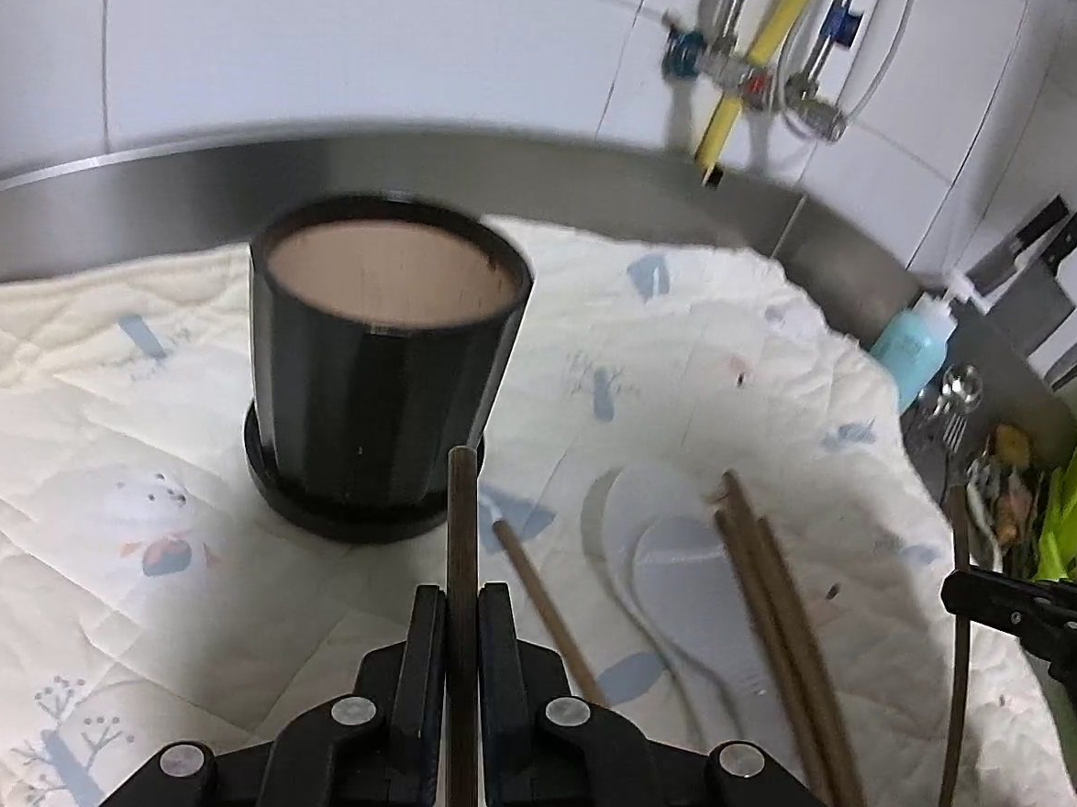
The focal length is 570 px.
(1) Do you know how wide the black round holder is in inches? Just the number.
Solution: 3.6
(2) Find the depth of the black round holder. Report lengths in inches. Just the number.
Solution: 6.5
